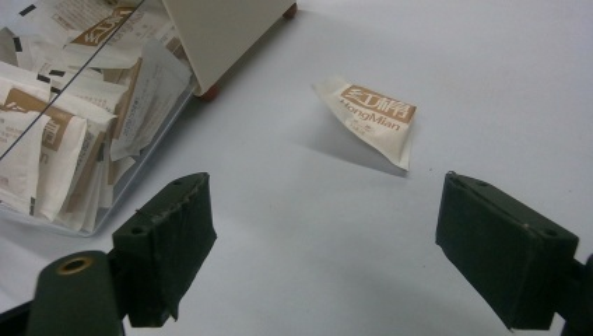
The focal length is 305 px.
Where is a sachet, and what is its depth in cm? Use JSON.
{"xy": [374, 118], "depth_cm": 17.3}
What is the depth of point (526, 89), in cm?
18.8
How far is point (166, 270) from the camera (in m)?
0.068
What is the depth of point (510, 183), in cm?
15.0
